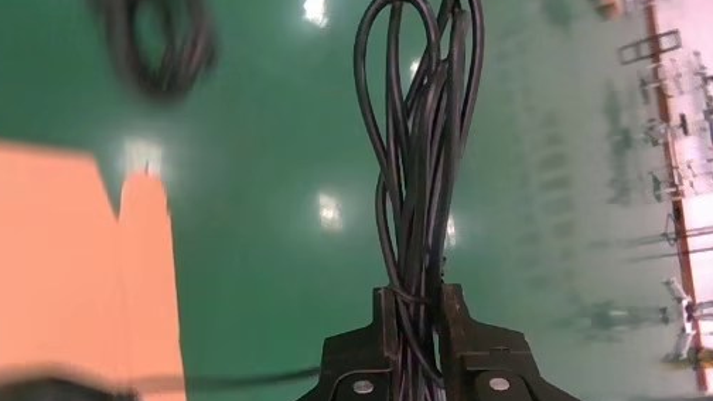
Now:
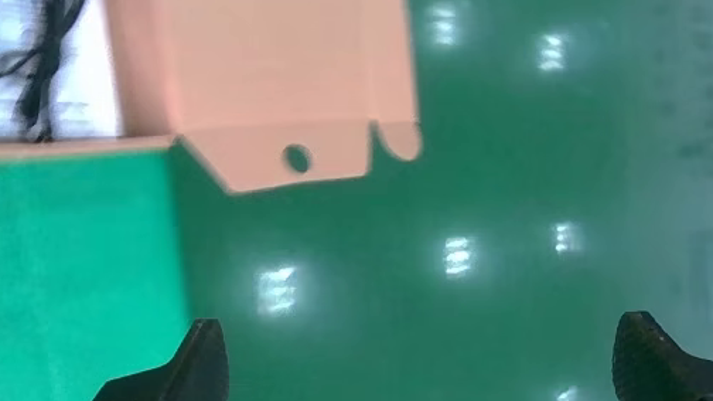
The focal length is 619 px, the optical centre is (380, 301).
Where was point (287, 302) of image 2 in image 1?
out of view
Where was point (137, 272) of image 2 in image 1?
out of view
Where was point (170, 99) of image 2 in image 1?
out of view
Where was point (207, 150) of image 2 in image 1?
out of view
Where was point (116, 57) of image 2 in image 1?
out of view
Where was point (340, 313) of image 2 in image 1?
out of view
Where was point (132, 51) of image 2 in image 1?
out of view
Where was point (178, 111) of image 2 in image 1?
out of view
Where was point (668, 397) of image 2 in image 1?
on the gripper
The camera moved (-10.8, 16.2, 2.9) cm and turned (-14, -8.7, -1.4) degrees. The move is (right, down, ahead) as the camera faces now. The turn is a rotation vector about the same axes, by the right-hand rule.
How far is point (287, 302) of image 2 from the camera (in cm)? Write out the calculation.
In image 1: out of view, so can't triangulate
Depth ≈ 53.7 cm
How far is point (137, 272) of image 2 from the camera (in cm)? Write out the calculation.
In image 1: out of view, so can't triangulate
Depth ≈ 44.1 cm
